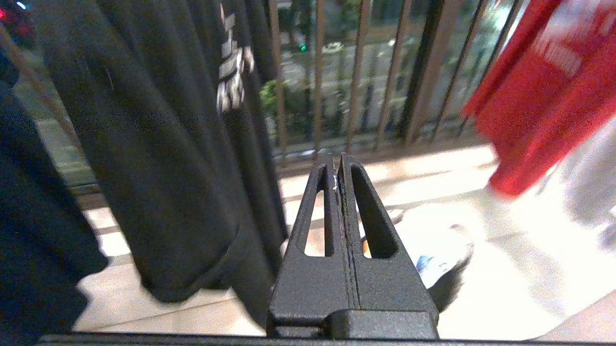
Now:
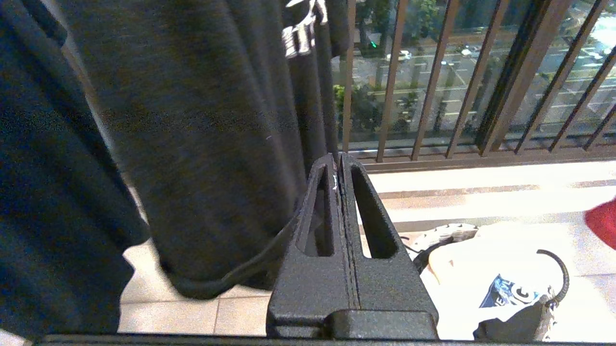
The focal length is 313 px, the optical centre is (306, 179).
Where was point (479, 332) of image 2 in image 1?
hidden
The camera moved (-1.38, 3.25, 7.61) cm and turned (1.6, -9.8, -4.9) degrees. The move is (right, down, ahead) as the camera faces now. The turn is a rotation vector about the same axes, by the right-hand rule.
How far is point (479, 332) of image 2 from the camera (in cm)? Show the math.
In image 1: hidden, so can't triangulate
Estimated depth ≈ 73.1 cm
